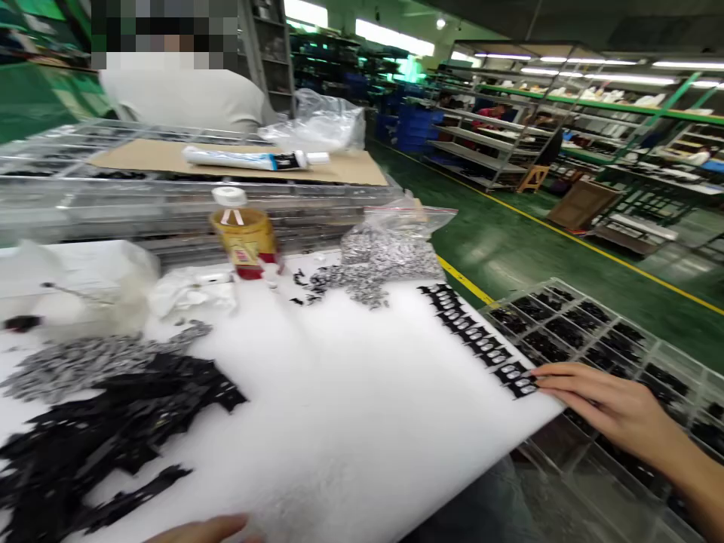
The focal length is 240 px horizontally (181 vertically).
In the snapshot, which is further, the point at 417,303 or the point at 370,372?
the point at 417,303

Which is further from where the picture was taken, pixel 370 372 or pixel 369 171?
pixel 369 171

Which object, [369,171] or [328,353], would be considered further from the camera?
[369,171]

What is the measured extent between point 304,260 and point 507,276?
1.67 meters

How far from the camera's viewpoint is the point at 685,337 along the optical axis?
1.43m

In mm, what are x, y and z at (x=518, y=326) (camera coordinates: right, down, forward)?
(401, 188, 560)

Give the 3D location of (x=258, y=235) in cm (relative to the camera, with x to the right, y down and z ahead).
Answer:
(-13.5, -6.4, 34.6)

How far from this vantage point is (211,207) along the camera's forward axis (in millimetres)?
389

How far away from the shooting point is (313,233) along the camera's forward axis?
476 mm

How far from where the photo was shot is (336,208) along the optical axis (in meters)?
0.44

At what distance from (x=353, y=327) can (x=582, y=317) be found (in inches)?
28.03

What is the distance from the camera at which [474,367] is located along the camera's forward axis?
0.962 ft

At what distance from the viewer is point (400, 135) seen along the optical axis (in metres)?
3.94

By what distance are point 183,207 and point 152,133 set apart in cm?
38.3

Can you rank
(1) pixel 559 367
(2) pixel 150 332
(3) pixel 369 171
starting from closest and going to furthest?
1. (1) pixel 559 367
2. (2) pixel 150 332
3. (3) pixel 369 171

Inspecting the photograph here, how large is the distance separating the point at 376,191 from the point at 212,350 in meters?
0.39

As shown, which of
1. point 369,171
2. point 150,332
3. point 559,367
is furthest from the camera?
point 369,171

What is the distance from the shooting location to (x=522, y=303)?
633mm

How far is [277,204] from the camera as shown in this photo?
1.345 feet

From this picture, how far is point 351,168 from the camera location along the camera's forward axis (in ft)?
1.54

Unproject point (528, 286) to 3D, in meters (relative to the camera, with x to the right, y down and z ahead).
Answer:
(1.181, 0.141, 1.544)

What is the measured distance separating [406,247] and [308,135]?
1.217ft

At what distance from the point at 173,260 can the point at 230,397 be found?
305 millimetres
